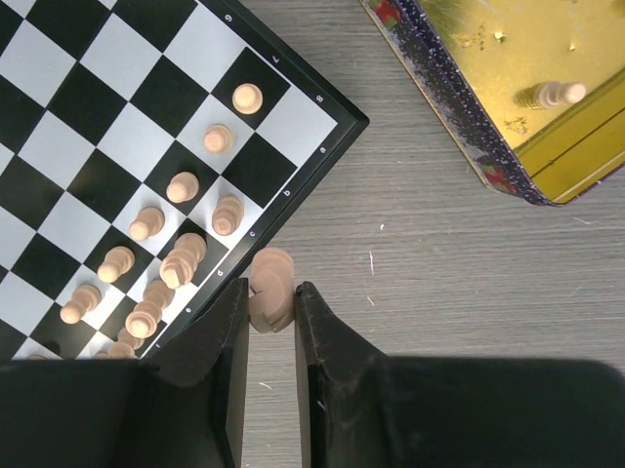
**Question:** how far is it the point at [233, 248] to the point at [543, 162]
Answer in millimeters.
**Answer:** 195

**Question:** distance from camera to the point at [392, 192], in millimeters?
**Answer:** 268

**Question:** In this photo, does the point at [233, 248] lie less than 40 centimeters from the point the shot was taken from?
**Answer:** Yes

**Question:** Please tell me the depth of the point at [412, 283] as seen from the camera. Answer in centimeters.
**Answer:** 28.6

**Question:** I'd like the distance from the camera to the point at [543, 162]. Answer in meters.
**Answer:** 0.268

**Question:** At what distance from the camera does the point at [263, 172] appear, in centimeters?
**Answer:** 24.0

